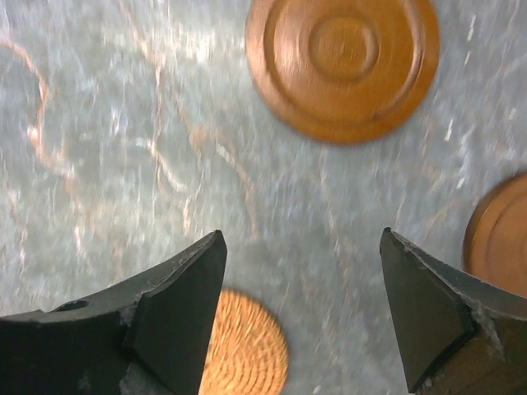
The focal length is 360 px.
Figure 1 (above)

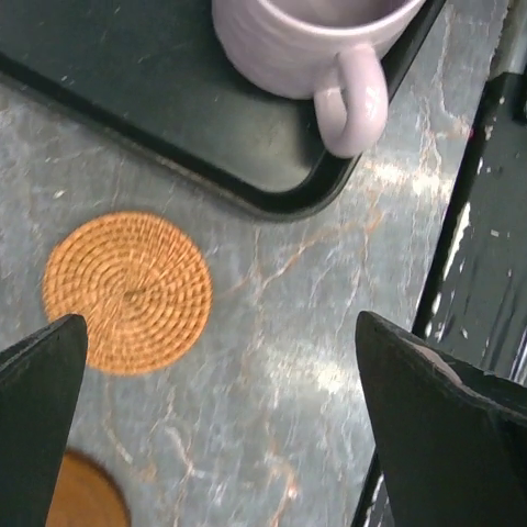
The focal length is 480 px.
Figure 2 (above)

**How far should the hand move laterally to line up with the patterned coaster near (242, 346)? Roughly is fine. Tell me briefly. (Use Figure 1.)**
Should be 4 centimeters left.

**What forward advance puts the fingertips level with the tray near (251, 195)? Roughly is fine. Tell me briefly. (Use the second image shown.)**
About 12 centimeters.

